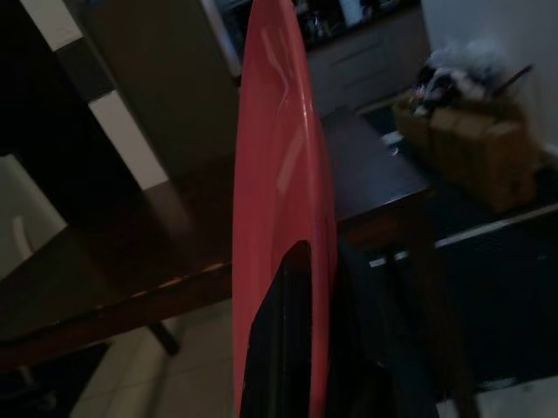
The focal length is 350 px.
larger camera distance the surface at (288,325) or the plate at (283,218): plate at (283,218)
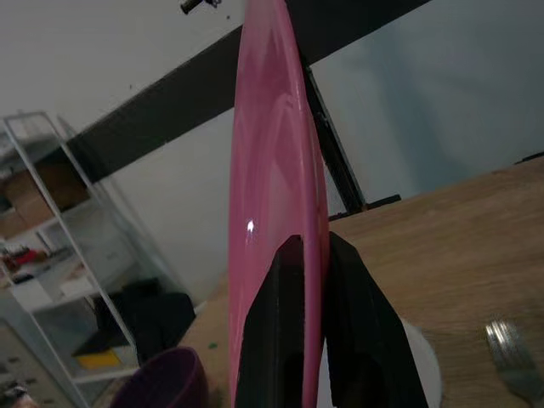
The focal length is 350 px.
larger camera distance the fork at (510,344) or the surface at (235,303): fork at (510,344)
